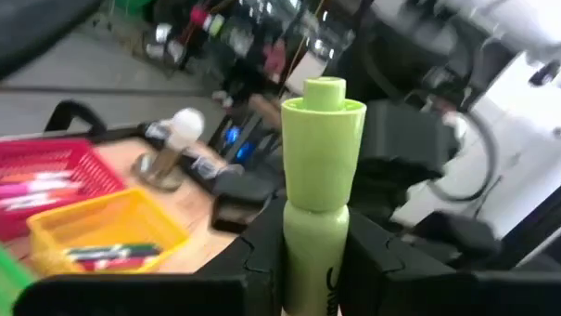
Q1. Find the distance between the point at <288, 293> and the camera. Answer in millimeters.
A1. Around 84 mm.

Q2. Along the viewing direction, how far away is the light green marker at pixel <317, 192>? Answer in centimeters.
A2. 7.4 cm.

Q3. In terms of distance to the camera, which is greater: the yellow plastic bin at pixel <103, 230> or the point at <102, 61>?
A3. the point at <102, 61>

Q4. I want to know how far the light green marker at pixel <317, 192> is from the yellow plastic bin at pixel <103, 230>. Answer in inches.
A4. About 16.7 in, straight-line.

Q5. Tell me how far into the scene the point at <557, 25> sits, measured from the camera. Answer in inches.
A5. 121.8 in, roughly.

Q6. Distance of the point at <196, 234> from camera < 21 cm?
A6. No.

